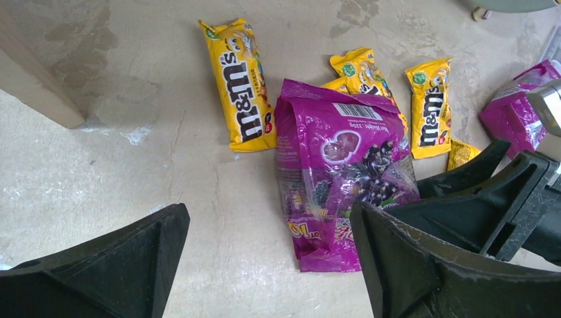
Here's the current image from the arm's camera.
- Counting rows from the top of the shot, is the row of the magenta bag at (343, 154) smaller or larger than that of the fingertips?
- Smaller
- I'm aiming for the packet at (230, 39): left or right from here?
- Left
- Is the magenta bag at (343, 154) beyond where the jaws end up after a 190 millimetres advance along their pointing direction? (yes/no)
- No
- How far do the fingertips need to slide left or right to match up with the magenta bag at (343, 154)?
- 56 millimetres right
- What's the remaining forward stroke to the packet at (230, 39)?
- ~164 millimetres
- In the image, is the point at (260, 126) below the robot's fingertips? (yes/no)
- No
